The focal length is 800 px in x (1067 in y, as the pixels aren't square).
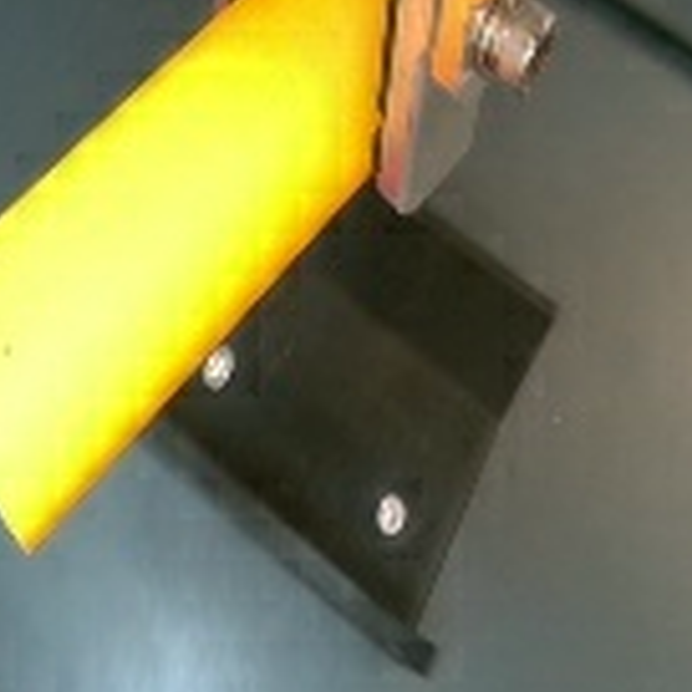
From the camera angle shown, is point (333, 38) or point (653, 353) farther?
point (653, 353)

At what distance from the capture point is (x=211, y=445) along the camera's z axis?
0.982ft

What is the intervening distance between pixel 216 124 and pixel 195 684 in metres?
0.21

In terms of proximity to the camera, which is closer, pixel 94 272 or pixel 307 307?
pixel 94 272

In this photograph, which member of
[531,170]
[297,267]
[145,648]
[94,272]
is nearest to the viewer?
[94,272]

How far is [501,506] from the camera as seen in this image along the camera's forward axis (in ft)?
1.01

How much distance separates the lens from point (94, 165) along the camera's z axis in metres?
0.12

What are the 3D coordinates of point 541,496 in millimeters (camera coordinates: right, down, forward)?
(73, 41, 310)

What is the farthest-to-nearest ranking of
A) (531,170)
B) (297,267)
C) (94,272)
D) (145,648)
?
(531,170) → (297,267) → (145,648) → (94,272)

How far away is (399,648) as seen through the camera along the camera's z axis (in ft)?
0.76

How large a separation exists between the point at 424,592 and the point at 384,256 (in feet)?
0.30

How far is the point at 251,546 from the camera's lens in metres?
0.30

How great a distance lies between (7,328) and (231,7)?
0.188 feet

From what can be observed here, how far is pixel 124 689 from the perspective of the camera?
0.29 metres

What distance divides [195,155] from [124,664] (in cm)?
21.0

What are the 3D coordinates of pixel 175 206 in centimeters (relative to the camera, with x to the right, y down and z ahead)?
(-2.6, -1.6, 11.9)

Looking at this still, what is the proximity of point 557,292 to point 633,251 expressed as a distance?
3.5cm

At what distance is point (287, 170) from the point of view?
0.13 m

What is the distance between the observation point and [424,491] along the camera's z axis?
30.1 centimetres

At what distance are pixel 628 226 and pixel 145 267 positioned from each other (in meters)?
0.26

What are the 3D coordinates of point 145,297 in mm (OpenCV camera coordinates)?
(-30, -5, 116)

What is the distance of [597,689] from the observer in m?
0.30

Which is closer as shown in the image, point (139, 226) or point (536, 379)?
point (139, 226)
